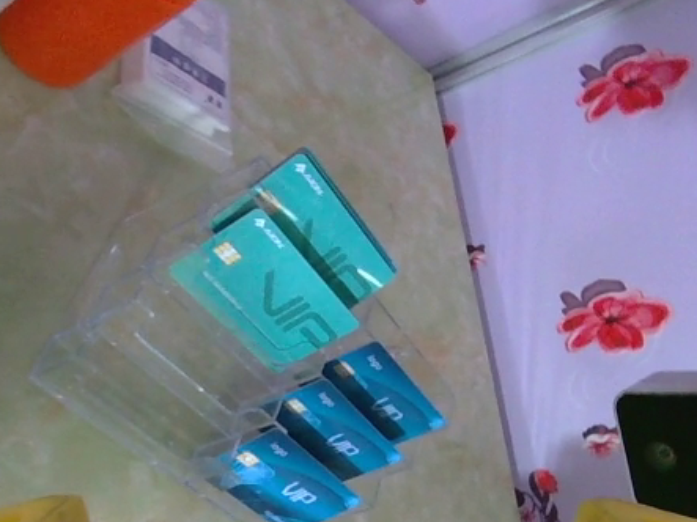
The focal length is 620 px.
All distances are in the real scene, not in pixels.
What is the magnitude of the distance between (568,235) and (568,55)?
0.223 meters

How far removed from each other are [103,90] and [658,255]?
2.003ft

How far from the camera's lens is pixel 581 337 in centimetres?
73.5

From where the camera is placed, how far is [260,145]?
0.453 meters

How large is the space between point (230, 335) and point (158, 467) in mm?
76

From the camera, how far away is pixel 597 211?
0.746 metres

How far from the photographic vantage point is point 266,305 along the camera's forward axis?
0.981 feet

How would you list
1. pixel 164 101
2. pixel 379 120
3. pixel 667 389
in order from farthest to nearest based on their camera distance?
pixel 379 120 → pixel 164 101 → pixel 667 389

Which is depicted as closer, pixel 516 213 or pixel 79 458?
pixel 79 458

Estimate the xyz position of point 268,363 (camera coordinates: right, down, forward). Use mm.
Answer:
(-42, 54, 318)

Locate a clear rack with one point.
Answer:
[110, 368]

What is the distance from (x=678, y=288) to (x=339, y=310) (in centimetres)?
53.1

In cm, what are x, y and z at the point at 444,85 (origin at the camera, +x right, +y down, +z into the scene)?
(12.8, -23.5, 84.9)

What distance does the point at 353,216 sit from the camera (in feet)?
0.976

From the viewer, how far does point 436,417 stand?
1.186 ft

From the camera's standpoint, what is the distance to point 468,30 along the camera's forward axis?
0.780 meters

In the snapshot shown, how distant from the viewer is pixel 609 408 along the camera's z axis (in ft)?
2.321

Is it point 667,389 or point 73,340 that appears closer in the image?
point 667,389
